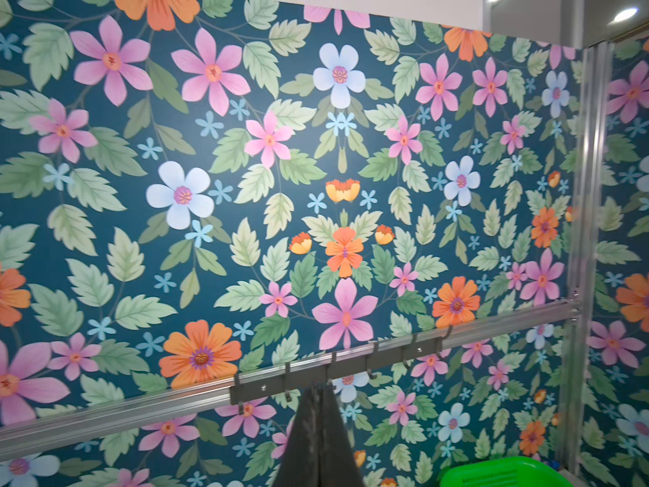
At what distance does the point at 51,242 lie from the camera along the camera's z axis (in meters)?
0.358

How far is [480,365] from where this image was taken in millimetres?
638

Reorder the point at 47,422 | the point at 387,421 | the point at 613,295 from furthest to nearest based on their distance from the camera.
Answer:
the point at 613,295
the point at 387,421
the point at 47,422

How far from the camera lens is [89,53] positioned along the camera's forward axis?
347 mm

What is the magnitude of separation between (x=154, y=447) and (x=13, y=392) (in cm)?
20.2

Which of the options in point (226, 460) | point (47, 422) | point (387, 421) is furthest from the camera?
point (387, 421)

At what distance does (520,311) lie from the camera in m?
0.643

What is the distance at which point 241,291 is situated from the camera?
440mm

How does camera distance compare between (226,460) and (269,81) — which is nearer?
(269,81)

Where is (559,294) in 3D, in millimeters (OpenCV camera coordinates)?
(595, 121, 689)

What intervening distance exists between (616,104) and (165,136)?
0.898 meters

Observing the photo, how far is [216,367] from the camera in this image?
0.444 metres

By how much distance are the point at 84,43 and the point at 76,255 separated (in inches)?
10.14

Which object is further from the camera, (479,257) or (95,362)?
(479,257)

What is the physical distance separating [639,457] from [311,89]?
99.7cm

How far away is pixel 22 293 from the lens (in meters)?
0.354

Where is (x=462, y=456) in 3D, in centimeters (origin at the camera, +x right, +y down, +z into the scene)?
(33.3, 48.1, 65.3)

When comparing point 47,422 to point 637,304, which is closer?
point 47,422

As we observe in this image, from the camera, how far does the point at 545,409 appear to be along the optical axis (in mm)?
729

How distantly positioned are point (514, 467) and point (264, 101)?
2.930 ft

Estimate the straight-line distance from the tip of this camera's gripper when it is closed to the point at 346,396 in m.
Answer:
0.498

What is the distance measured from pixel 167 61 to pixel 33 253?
298 millimetres

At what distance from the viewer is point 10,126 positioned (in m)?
0.332

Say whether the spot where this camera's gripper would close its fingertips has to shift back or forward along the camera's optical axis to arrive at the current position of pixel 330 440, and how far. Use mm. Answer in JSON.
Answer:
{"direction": "back", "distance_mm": 30}

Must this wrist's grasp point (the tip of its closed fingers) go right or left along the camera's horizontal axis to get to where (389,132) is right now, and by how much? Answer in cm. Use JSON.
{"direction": "right", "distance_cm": 11.5}

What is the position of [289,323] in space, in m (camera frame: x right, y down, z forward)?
(-0.061, 0.130, 0.474)

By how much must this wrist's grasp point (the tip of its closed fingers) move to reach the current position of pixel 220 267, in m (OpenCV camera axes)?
(-0.164, -0.015, 0.332)
